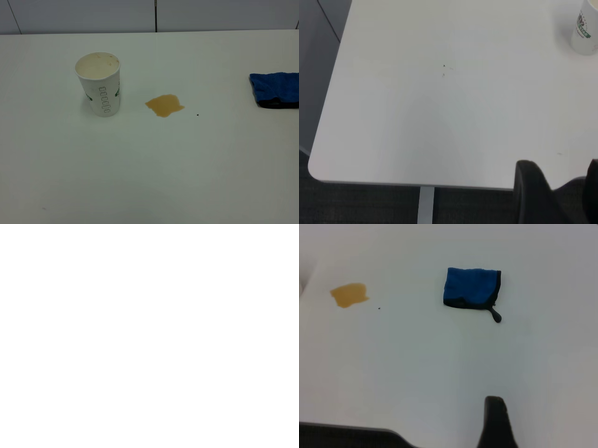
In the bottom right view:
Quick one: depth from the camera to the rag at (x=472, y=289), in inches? ~24.0 in
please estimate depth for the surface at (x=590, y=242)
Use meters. ~0.699 m
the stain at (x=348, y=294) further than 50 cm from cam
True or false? true
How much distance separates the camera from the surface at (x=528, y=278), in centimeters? ~63.7 cm
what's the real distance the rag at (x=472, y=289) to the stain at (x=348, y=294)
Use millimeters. ~267 mm
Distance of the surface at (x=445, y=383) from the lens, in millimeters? ~505 mm
